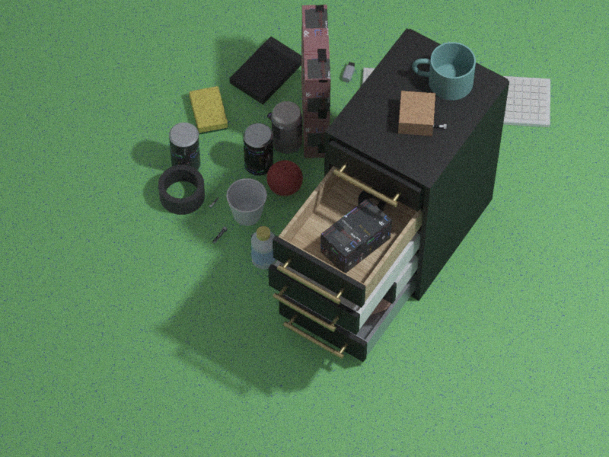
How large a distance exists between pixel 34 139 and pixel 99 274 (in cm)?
39.5

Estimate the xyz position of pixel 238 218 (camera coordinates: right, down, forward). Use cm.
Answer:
(-14.6, -2.1, 464.9)

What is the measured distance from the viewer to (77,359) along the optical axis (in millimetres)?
4494

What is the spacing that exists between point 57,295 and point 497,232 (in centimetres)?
98.0

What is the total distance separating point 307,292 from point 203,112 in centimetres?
68.3

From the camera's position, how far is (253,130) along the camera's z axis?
465.9 cm

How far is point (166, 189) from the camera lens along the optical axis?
15.471 ft

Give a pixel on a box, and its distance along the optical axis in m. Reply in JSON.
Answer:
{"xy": [355, 235], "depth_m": 4.249}

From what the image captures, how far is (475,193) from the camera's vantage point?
14.910 feet

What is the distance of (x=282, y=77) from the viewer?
4.86m

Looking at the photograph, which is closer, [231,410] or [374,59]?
[231,410]

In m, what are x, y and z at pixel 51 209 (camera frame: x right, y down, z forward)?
(-0.565, -0.043, 4.694)

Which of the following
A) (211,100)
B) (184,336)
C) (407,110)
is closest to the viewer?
(407,110)

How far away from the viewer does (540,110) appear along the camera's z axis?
481.9 cm

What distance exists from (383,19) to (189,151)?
63.1cm

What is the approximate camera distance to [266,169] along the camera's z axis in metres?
4.72

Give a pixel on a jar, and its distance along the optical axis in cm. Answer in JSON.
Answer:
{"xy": [287, 127], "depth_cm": 468.5}

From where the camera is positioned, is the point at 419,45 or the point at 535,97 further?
the point at 535,97

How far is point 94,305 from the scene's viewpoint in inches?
179.70
